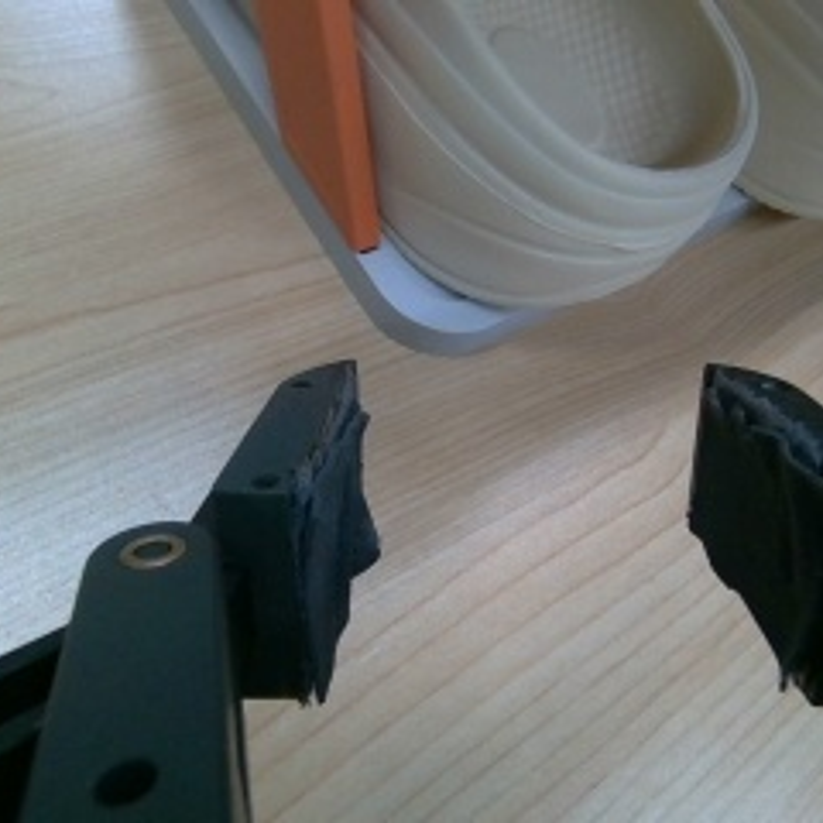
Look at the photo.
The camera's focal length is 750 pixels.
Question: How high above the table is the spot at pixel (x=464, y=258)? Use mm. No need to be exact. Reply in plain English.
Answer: The spot at pixel (x=464, y=258) is 26 millimetres above the table.

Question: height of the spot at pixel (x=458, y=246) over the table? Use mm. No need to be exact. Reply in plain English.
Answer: Measured up from the table, the spot at pixel (x=458, y=246) is at 28 millimetres.

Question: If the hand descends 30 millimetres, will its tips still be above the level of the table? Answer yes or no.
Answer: Yes.

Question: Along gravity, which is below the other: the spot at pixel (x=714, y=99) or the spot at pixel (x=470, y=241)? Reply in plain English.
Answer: The one that's lower is the spot at pixel (x=470, y=241).

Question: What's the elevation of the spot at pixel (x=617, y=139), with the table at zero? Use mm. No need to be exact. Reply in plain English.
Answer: Relative to the table, the height of the spot at pixel (x=617, y=139) is 41 millimetres.

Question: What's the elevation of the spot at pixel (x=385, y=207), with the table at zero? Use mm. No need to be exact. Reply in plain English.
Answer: The spot at pixel (x=385, y=207) is 19 millimetres above the table.

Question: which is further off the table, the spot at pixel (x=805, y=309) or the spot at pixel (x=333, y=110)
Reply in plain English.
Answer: Of the spot at pixel (x=805, y=309) and the spot at pixel (x=333, y=110), the spot at pixel (x=333, y=110) is higher.

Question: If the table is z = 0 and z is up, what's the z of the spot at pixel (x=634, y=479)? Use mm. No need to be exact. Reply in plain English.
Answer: The spot at pixel (x=634, y=479) is 0 millimetres above the table.

